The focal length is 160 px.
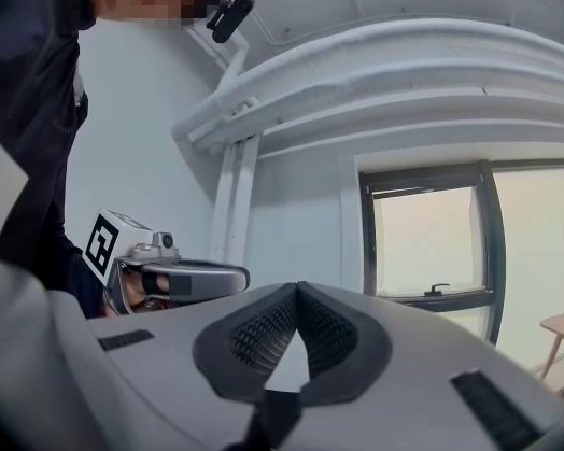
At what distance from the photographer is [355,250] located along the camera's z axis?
777 mm

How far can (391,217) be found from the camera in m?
0.99

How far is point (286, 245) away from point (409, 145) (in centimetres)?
91.4

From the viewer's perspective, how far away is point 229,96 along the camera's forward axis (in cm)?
65.1

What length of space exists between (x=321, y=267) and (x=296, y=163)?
0.67 metres

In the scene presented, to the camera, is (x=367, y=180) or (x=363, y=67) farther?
(x=367, y=180)

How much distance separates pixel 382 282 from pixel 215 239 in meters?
1.13

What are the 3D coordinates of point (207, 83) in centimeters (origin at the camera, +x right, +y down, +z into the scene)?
(-74.2, -131.5, 113.5)

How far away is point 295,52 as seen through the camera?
44.5 centimetres

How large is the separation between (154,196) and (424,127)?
1.71m

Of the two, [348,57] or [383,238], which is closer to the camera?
[348,57]

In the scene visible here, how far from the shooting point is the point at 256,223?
1.12 meters

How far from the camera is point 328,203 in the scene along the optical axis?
2.903ft

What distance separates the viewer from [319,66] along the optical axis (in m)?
0.46

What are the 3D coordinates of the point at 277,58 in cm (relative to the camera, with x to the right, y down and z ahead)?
(-3.3, -70.9, 48.8)

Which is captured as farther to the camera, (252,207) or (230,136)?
(252,207)

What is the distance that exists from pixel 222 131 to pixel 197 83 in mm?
726

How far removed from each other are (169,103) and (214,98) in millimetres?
569

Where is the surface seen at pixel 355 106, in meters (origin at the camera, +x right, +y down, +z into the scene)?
(0.411, -0.664, 0.712)

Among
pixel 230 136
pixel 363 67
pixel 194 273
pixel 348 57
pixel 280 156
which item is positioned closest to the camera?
pixel 194 273

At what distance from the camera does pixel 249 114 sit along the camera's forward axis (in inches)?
32.35

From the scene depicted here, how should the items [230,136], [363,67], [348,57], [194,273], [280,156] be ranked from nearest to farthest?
[194,273]
[348,57]
[363,67]
[230,136]
[280,156]

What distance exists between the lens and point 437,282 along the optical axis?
0.79m
